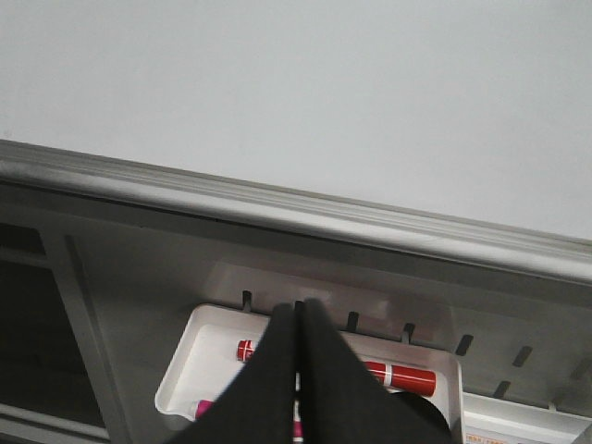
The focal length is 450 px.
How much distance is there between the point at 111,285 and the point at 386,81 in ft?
0.869

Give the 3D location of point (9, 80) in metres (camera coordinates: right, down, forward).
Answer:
(-0.162, -0.073, 0.255)

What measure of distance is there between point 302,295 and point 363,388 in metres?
0.261

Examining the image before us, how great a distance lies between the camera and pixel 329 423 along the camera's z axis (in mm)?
65

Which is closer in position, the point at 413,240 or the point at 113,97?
the point at 413,240

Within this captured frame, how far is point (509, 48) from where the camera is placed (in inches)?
8.90

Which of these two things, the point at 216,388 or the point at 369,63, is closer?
the point at 369,63

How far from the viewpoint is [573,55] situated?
223 millimetres

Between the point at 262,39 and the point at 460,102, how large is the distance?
0.107m

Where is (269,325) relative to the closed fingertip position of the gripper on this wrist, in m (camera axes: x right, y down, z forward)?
(-0.007, -0.007, -0.018)

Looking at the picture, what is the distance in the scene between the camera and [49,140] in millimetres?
248

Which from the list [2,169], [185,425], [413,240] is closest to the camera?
[413,240]

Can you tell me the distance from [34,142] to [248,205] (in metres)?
0.126

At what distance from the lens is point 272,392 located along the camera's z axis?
74 millimetres

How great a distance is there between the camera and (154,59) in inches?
9.65

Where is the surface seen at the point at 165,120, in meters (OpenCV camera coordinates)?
(-0.072, -0.049, 0.243)

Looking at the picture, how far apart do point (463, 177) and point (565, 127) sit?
0.053m

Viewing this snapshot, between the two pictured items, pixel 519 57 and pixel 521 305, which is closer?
pixel 519 57

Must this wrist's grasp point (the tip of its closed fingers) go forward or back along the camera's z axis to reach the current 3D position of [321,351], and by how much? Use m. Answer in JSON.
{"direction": "back", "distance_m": 0.030}

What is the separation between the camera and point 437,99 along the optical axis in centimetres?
22.9

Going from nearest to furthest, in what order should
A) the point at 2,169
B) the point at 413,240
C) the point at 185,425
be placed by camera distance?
the point at 413,240, the point at 2,169, the point at 185,425

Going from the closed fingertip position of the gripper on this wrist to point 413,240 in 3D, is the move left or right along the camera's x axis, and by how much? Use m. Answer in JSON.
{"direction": "right", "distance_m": 0.054}

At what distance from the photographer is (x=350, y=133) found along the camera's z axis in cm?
23.3

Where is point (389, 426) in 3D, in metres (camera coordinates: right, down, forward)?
(0.013, 0.030, 0.064)

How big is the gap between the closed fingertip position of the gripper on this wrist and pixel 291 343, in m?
0.027

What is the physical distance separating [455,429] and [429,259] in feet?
0.492

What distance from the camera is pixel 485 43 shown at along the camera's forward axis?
227 mm
